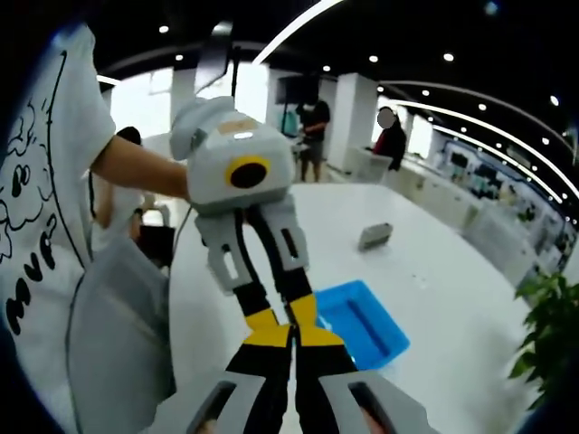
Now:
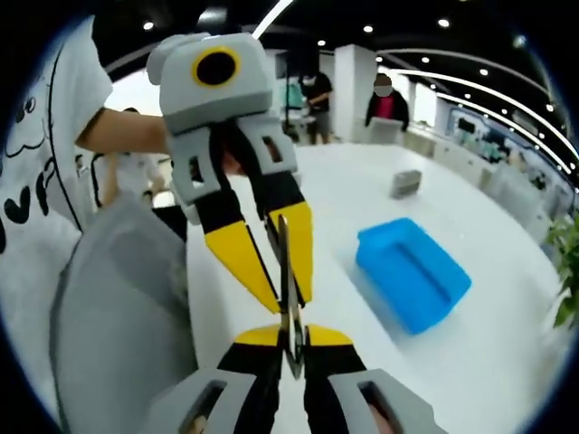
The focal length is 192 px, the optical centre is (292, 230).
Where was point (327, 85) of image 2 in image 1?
[326, 114]
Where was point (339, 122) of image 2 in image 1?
[333, 151]
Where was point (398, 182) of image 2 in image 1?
[366, 237]
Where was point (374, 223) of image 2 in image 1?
[333, 278]
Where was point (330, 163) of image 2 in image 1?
[309, 207]
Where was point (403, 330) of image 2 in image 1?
hidden
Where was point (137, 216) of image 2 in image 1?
[131, 257]
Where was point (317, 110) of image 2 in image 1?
[311, 140]
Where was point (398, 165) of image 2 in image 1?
[374, 213]
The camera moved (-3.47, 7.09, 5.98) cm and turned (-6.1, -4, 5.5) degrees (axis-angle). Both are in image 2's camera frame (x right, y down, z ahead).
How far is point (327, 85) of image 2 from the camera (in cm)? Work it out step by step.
Same point in image 1: (326, 114)
Lens distortion: too large to triangulate
Depth by eye ~ 188.7 cm
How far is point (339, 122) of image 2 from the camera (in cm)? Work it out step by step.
Same point in image 1: (333, 151)
Lens distortion: too large to triangulate
Depth by eye ~ 380.1 cm
